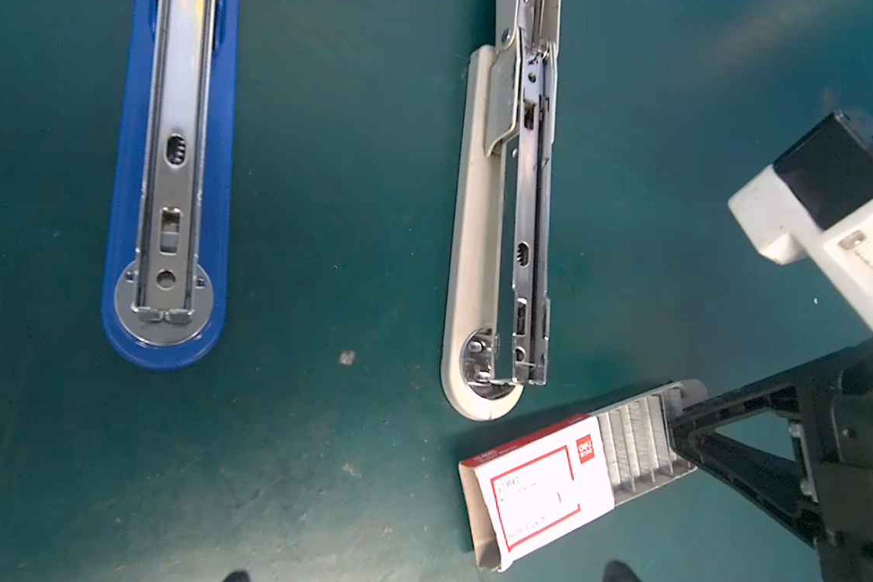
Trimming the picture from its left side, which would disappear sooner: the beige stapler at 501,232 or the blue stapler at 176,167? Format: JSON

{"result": "the blue stapler"}

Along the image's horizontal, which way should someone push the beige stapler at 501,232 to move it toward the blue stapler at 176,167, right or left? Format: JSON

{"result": "left"}

